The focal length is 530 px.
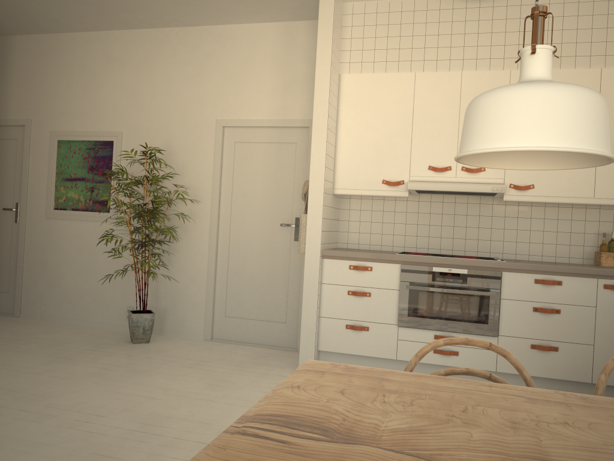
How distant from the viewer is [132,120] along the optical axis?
16.8 ft

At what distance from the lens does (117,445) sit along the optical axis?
2.55 metres

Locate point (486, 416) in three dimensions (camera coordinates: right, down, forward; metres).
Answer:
(0.34, 0.36, 1.02)

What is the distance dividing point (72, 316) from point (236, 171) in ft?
7.26

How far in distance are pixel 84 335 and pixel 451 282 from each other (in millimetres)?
3270

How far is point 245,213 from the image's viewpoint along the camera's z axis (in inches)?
190

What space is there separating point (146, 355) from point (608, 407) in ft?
12.2

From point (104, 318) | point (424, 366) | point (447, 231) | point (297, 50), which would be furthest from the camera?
point (104, 318)

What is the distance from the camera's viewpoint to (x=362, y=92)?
13.7 feet

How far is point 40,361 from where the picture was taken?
3.90m

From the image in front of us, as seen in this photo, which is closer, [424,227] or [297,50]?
[424,227]

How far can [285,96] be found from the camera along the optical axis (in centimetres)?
471

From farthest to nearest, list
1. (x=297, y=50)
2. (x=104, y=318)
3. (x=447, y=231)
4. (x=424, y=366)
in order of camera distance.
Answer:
1. (x=104, y=318)
2. (x=297, y=50)
3. (x=447, y=231)
4. (x=424, y=366)

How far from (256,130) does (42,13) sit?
2237mm

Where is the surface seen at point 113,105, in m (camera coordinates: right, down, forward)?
(-1.89, -1.18, 5.18)

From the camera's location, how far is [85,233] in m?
5.25

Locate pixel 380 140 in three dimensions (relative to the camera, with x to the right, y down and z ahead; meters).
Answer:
(0.57, -0.67, 4.14)

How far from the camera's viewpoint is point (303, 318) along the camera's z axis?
158 inches

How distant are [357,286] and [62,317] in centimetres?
315

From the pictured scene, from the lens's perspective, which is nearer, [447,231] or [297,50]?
[447,231]

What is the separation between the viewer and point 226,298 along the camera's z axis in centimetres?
487

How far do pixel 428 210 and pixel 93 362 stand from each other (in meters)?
2.86
